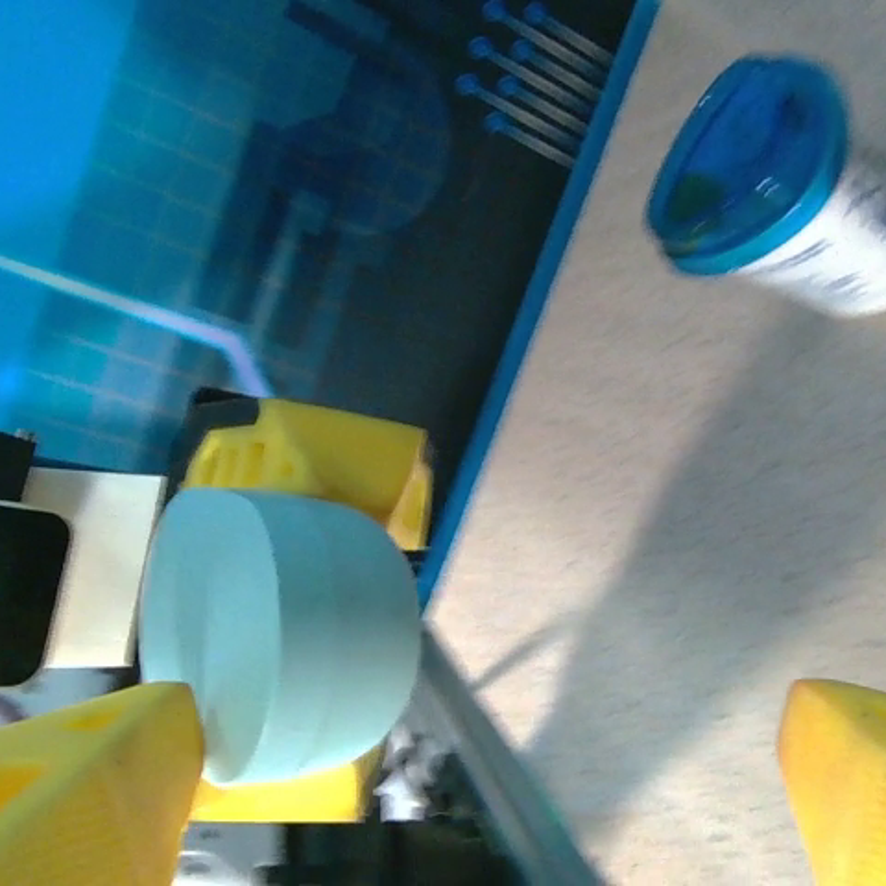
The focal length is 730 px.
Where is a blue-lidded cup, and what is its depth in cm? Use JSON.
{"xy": [765, 194], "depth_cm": 28.6}
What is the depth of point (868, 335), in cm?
34.4
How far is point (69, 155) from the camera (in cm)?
59.6
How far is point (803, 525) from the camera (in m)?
0.344
